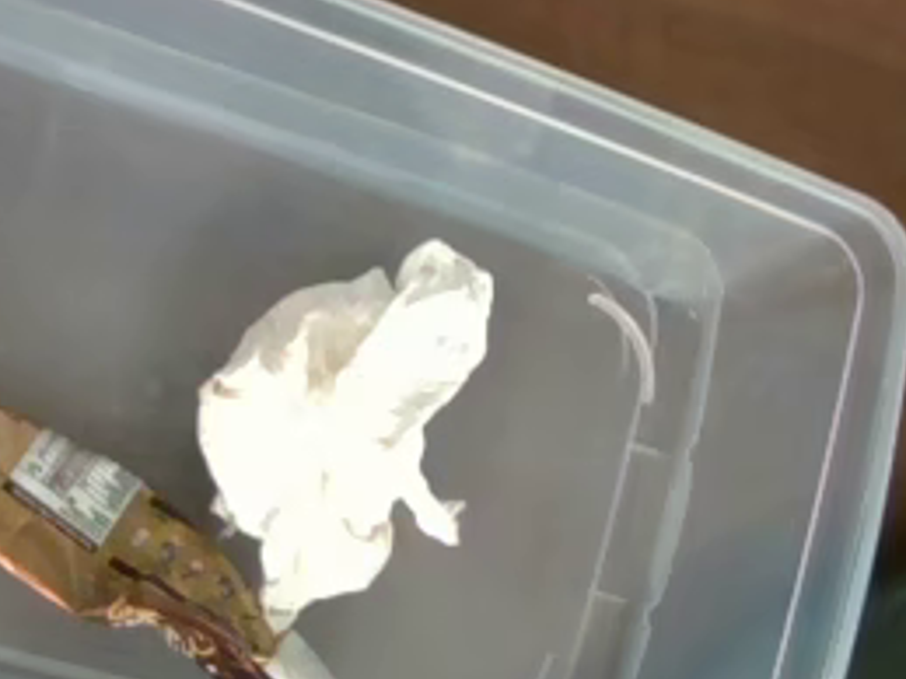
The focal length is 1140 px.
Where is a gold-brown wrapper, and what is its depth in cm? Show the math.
Position in the image: (47, 505)
Edges: (12, 573), (91, 453)
Apparent size = sqrt((91 - 12)**2 + (573 - 453)**2) = 144 px
Actual size ~ 3.7 cm
Distance = focal length * actual size / apparent size = 1140 * 3.7 / 144 = 29.3 cm
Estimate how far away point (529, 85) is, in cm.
26.7
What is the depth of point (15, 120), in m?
0.330
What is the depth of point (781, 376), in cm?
31.3
